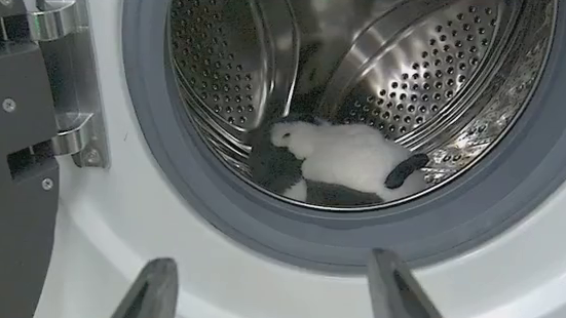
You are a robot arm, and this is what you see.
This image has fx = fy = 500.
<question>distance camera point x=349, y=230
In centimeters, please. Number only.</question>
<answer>44.7</answer>
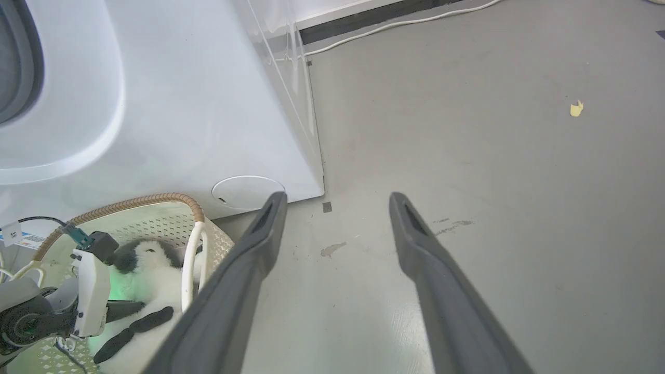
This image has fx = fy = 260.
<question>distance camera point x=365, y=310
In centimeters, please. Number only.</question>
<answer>38.4</answer>
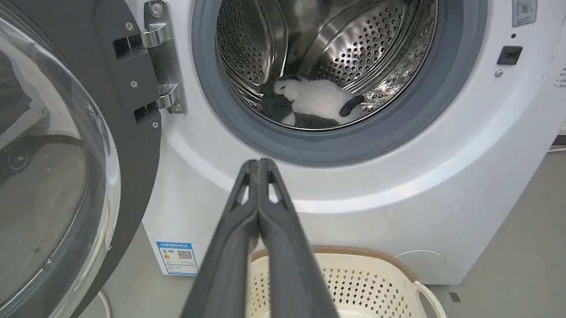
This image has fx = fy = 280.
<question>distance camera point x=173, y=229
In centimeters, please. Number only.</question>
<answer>50.1</answer>
